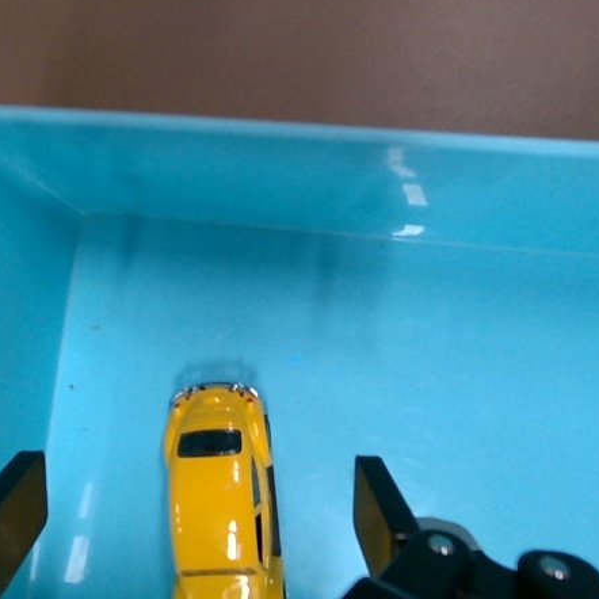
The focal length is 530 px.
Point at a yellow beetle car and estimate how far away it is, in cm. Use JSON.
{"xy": [220, 491], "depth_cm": 20.9}
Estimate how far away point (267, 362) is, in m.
0.248
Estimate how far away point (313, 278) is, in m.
0.250
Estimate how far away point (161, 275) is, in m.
0.260
